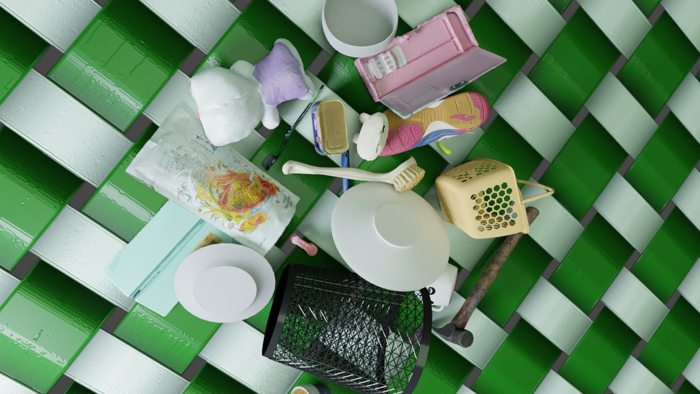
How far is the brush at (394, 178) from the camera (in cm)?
91.5
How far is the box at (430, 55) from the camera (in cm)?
92.9
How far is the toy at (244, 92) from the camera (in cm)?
85.2
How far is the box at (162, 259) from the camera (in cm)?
86.5
